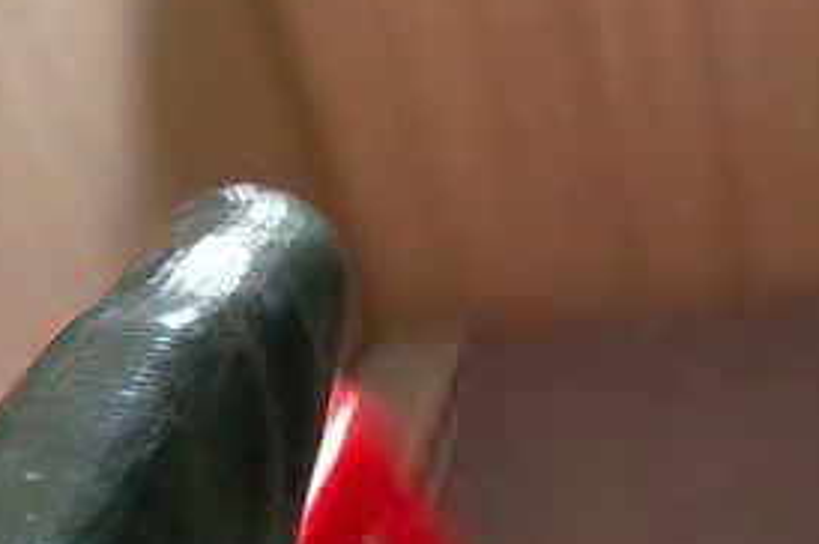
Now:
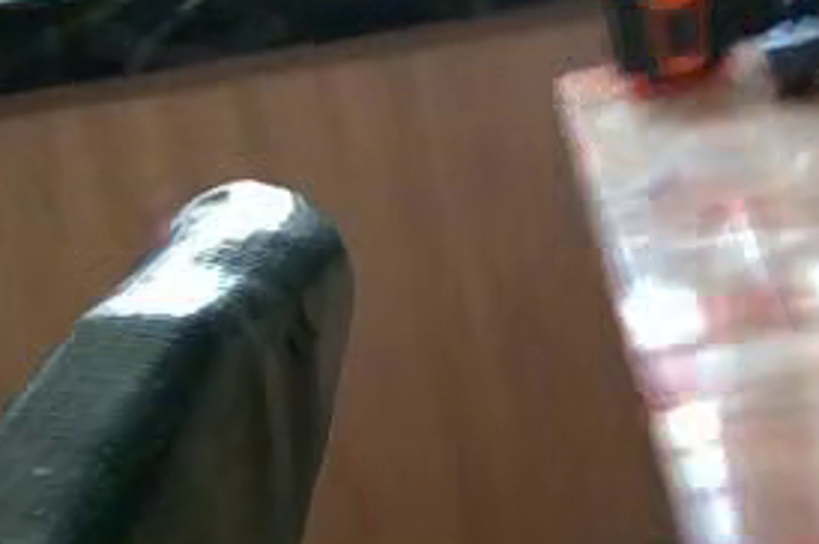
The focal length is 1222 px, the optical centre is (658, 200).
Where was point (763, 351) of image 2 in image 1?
out of view
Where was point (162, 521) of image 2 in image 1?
on the gripper
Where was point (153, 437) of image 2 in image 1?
on the gripper
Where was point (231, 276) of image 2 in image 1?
on the gripper
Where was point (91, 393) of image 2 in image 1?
on the gripper
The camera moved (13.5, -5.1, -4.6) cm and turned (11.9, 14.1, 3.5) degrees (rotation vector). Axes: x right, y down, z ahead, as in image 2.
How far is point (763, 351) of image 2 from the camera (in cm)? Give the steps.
Same point in image 1: out of view, so can't triangulate
Depth: about 40.6 cm
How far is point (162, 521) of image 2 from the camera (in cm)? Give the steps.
Same point in image 1: it moves with the camera, so can't triangulate
Depth: about 6.5 cm
